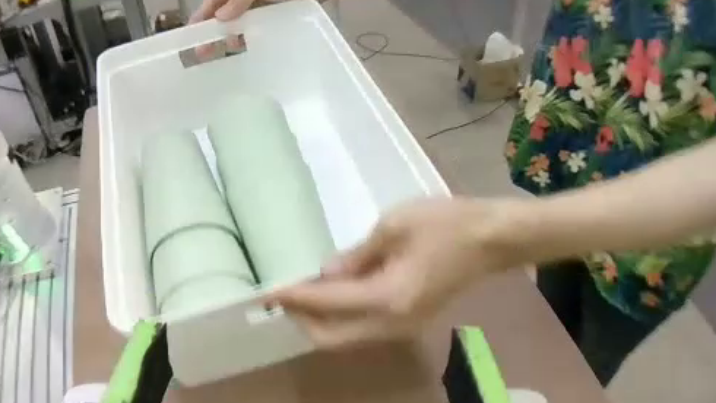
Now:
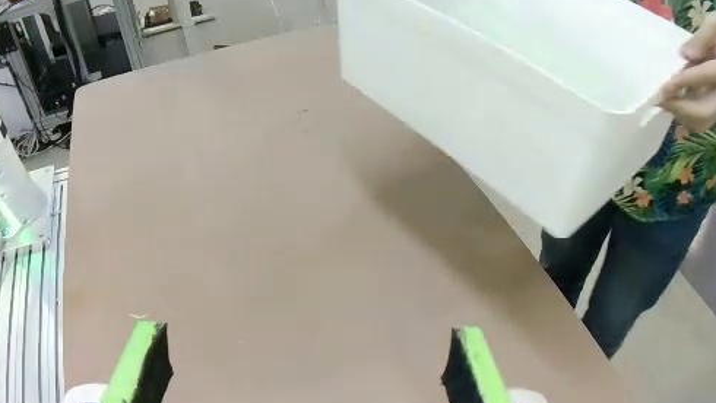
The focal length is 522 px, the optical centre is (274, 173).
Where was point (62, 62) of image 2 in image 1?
[71, 66]
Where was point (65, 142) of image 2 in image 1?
[73, 149]
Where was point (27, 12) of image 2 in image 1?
[36, 17]
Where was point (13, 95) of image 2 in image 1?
[21, 101]
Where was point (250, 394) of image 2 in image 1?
out of view
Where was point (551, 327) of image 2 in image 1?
[564, 385]
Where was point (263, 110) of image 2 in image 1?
hidden
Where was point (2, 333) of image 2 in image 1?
[9, 363]
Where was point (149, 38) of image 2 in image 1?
hidden
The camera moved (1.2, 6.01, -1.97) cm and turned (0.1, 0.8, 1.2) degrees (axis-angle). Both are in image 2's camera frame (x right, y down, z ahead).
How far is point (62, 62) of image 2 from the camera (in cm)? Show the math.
In image 1: (71, 66)
Lens distortion: too large to triangulate
Depth: about 260.9 cm
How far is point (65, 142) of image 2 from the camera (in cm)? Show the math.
In image 1: (73, 149)
Lens distortion: too large to triangulate
Depth: about 251.1 cm
